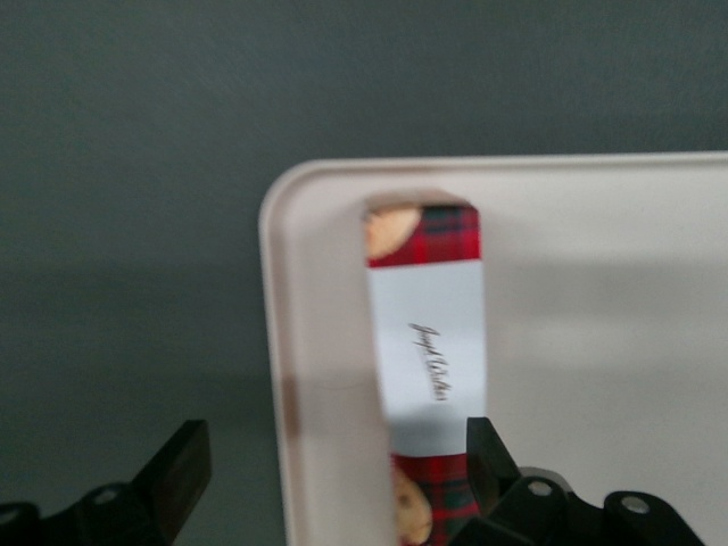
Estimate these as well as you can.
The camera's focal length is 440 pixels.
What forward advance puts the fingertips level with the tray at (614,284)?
~2.7 in

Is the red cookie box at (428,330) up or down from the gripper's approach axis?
up

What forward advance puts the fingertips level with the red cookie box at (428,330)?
~0.4 in

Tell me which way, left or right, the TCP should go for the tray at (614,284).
right

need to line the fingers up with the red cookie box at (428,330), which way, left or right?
right

